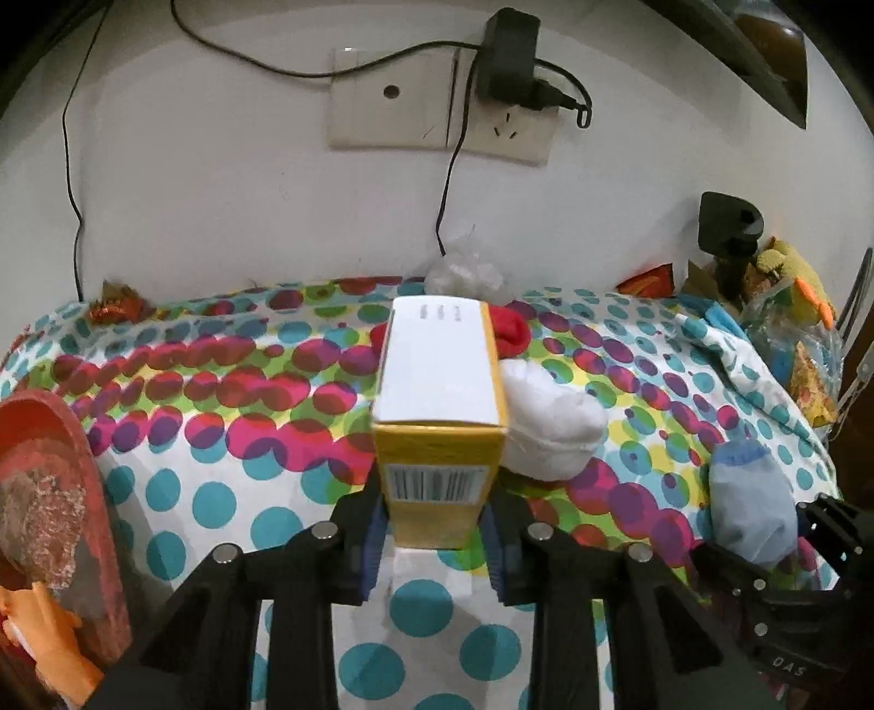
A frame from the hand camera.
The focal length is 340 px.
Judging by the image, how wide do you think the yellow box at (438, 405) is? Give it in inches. 1.1 in
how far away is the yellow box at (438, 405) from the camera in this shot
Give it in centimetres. 7.2 cm
